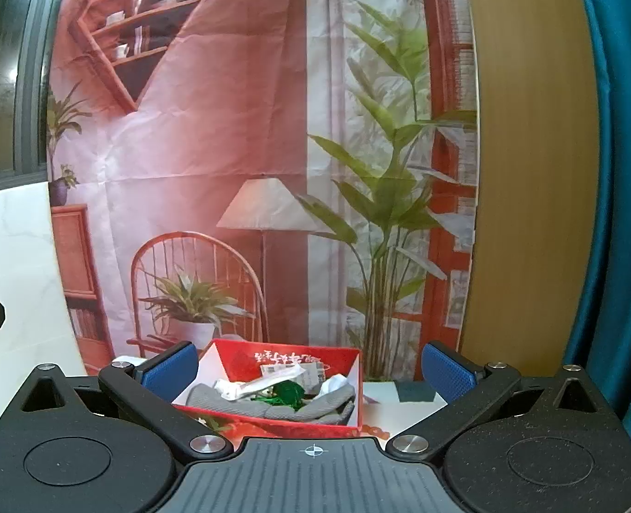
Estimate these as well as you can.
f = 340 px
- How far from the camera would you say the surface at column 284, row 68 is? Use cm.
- It's 72.0 centimetres away.
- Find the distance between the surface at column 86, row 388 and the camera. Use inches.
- The depth is 2.9 inches.
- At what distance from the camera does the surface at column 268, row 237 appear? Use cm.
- Close to 82.9 centimetres.
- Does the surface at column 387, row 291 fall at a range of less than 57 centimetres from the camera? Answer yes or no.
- no
